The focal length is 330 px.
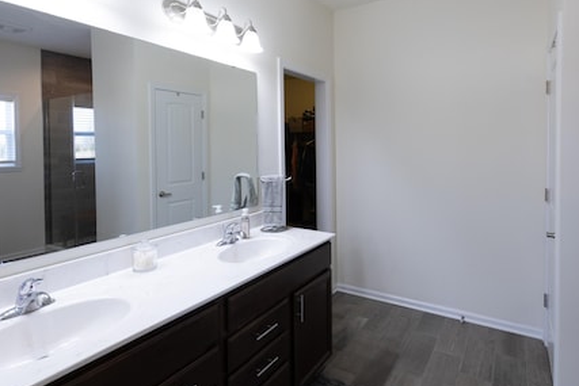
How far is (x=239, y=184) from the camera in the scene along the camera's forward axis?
2.28 m

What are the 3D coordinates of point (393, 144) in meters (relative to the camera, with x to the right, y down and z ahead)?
(0.95, -0.44, 2.80)

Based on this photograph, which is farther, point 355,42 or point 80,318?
point 355,42

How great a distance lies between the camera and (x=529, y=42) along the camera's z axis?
206 centimetres

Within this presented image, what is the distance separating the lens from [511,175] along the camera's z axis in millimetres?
2227

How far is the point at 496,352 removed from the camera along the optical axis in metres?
2.14

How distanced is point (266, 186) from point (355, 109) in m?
1.23

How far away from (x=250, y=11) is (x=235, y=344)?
1.99 m

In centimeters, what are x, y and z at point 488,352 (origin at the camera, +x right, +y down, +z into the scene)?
(140, 111, 215)

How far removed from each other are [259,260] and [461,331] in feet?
5.93

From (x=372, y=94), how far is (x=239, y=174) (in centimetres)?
145

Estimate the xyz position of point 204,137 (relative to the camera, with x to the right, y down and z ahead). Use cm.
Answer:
(-47, -34, 207)

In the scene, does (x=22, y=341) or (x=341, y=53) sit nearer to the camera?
(x=22, y=341)

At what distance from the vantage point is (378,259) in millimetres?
3017

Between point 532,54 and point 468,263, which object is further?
point 468,263

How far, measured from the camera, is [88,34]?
1554 mm

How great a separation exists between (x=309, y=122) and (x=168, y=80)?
268 centimetres

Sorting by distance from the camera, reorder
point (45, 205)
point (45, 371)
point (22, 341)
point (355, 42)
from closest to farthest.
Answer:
point (45, 371) → point (22, 341) → point (45, 205) → point (355, 42)

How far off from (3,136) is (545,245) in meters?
2.97

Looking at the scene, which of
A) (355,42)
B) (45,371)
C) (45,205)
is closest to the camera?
(45,371)

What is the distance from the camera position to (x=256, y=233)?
225 centimetres

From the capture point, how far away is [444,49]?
2.45 meters

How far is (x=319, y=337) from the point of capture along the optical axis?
203 cm
